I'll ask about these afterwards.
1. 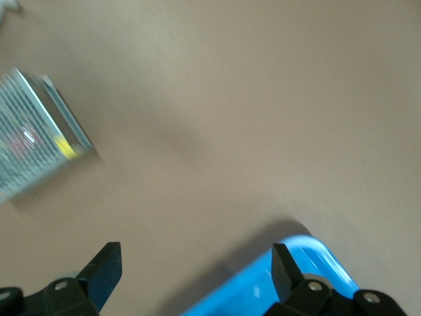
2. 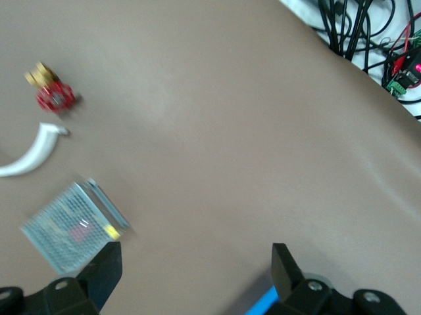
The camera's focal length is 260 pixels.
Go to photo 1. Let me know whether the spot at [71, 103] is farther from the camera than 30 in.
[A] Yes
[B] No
B
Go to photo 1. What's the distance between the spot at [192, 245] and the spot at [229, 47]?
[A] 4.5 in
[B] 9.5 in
B
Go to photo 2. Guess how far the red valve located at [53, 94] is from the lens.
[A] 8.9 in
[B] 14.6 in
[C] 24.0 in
B
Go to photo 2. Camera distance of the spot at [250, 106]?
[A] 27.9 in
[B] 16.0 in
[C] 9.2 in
B
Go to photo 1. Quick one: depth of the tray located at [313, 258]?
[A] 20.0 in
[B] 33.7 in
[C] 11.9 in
C
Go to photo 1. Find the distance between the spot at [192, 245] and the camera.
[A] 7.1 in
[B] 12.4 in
B
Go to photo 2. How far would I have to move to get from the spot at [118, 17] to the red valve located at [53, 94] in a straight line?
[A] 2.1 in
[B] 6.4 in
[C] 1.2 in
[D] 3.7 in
B
